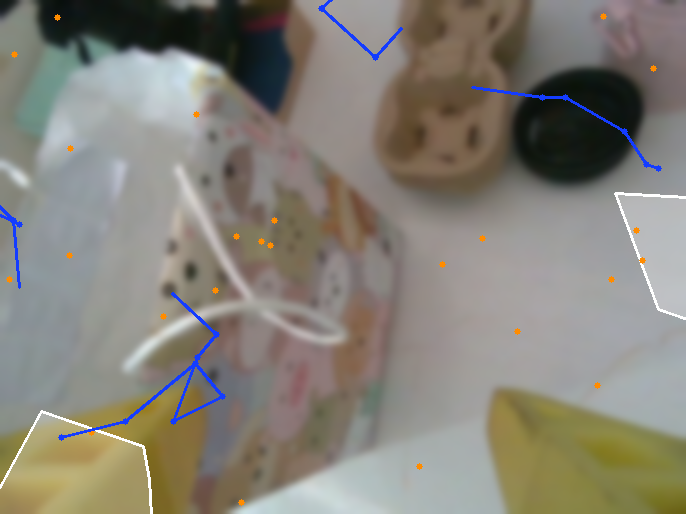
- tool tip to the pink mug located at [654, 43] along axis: 250 millimetres
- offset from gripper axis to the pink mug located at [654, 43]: right 207 millimetres / up 74 millimetres
